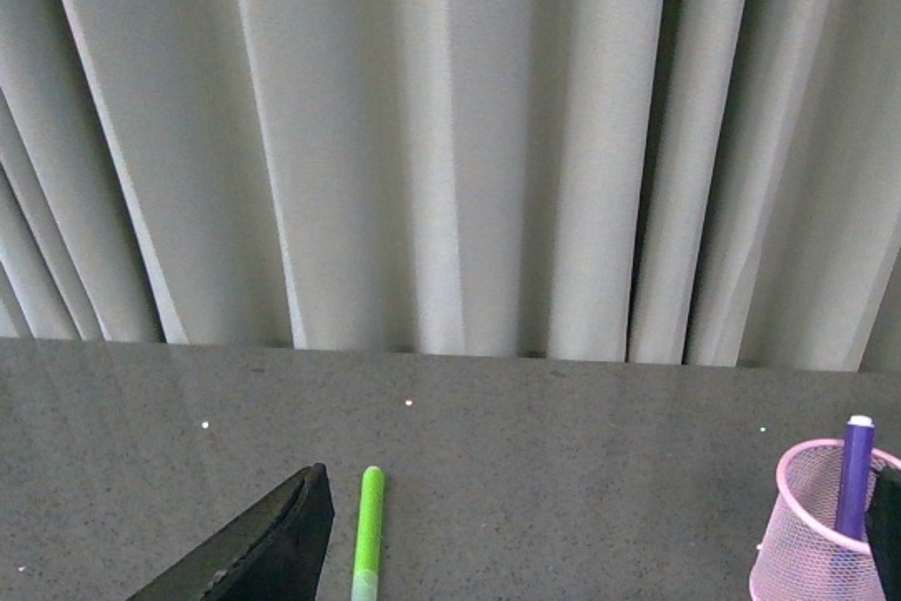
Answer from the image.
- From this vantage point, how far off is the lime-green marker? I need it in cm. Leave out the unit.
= 43.4
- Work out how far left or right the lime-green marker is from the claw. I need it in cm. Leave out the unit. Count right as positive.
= -11.6
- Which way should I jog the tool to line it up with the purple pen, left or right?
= right
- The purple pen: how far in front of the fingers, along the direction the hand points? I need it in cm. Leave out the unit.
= 23.4
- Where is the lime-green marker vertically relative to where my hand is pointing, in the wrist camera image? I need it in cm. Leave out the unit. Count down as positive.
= 25.3
